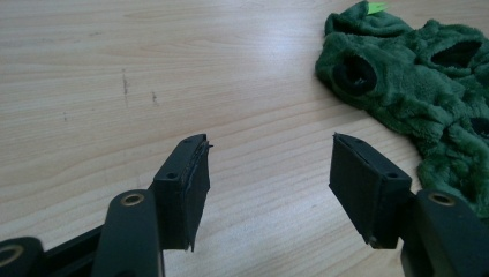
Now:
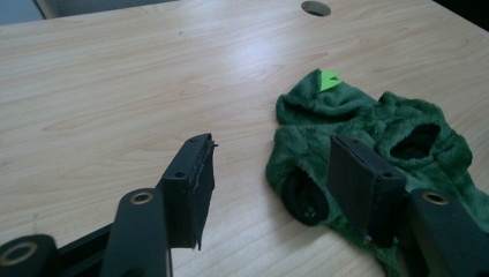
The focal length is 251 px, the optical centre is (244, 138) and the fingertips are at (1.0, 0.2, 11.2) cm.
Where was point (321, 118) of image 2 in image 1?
[367, 34]
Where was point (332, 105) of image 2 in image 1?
[378, 26]
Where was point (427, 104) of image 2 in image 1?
[469, 28]
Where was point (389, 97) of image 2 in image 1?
[433, 22]
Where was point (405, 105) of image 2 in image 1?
[447, 29]
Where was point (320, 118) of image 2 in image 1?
[366, 34]
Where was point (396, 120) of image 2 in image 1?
[437, 40]
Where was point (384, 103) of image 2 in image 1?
[428, 25]
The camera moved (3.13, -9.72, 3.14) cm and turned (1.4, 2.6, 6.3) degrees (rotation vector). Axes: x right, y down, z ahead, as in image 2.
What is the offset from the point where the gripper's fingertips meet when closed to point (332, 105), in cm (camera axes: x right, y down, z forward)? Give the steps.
Same point in image 1: (378, 26)
Lens distortion: small
Corrected for the turn = (378, 26) rotated by (-1.4, -2.6, -6.3) degrees = (350, 23)
Parallax in y = 23 − 105 = -82 px
Pixels from centre = 23 − 138 = -115 px
Depth = (focal length × move down − pixels from centre × move ahead) ÷ parallax = (251 × (-9.72) − (-115) × 3.14) ÷ (-82) = (-2439.72 − (-361.1)) ÷ (-82) = -2078.62 ÷ (-82) = 25.3 cm
Right of the camera = (x − centre x) × depth ÷ focal length = (332 − 244) × 25.3 ÷ 251 = 8.9 cm
Down from the camera = (y − centre y) × depth ÷ focal length = (105 − 138) × 25.3 ÷ 251 = -3.3 cm
From the fingertips = (right, down, depth) − fingertips = (8.9, -3.3, 25.3) − (1.0, 0.2, 11.2) = (7.9, -3.5, 14.1) cm
If I closed now, would that point be between the fingertips? no
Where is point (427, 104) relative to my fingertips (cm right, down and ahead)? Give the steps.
Same point in image 1: (469, 28)
Lens distortion: small
Corrected for the turn = (469, 28) rotated by (-1.4, -2.6, -6.3) degrees = (435, 17)
Parallax in y = 17 − 104 = -87 px
Pixels from centre = 17 − 138 = -121 px
Depth = (focal length × move down − pixels from centre × move ahead) ÷ parallax = (251 × (-9.72) − (-121) × 3.14) ÷ (-87) = (-2439.72 − (-379.94)) ÷ (-87) = -2059.78 ÷ (-87) = 23.7 cm
Right of the camera ≈ 17.4 cm
Down from the camera ≈ -3.3 cm
From the fingertips = (right, down, depth) − fingertips = (17.4, -3.3, 23.7) − (1.0, 0.2, 11.2) = (16.4, -3.5, 12.5) cm
If I closed now, would that point be between the fingertips? no
